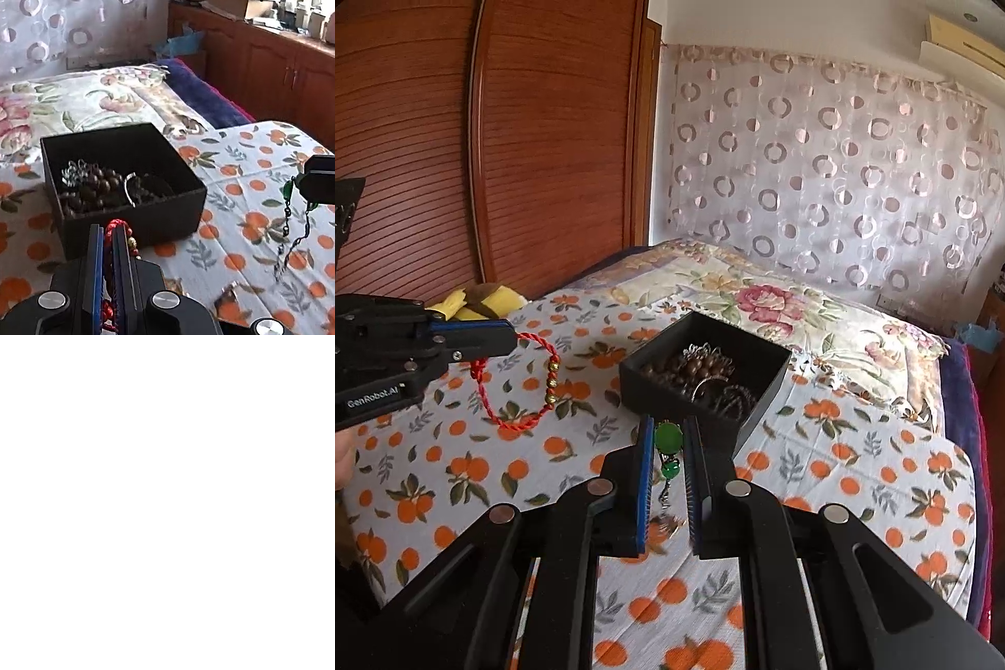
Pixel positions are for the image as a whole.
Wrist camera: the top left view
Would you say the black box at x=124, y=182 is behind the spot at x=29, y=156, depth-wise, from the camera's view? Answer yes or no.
no
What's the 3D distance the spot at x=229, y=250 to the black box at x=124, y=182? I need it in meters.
0.120 meters
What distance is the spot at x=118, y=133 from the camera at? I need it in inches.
14.2 inches
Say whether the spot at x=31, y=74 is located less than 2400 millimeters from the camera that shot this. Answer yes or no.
yes
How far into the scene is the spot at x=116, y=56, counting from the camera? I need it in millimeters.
2127 millimeters
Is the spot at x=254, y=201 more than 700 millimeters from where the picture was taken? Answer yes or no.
no
